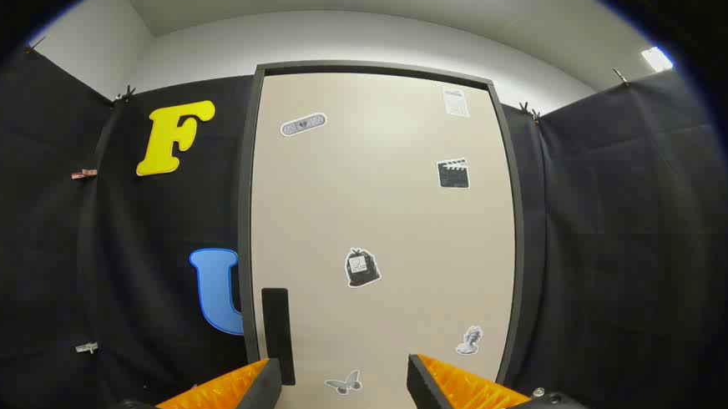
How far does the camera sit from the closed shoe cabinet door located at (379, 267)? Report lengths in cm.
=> 31.7 cm
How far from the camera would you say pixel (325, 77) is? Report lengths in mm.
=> 364 mm
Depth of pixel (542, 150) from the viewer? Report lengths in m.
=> 0.814 m
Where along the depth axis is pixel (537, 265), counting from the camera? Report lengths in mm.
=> 729 mm
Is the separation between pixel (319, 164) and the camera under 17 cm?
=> no
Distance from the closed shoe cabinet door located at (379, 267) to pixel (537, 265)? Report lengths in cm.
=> 68.8 cm
